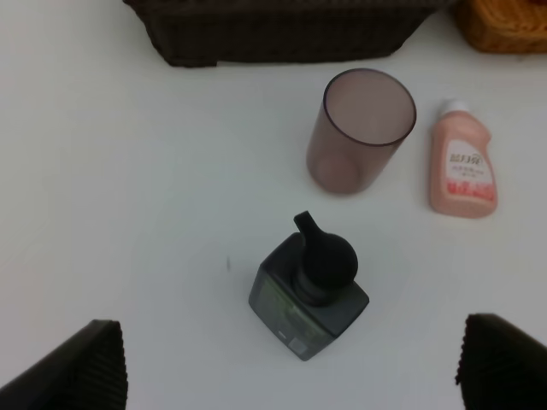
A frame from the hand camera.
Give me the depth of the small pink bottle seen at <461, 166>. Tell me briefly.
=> 458 mm or so.
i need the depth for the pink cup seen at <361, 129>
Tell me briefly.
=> The camera is 404 mm from the pink cup seen at <361, 129>.
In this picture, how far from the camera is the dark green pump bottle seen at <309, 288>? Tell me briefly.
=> 289 mm, roughly.
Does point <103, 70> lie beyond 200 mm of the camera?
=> Yes
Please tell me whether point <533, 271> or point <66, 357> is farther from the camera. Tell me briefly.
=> Point <533, 271> is deeper.
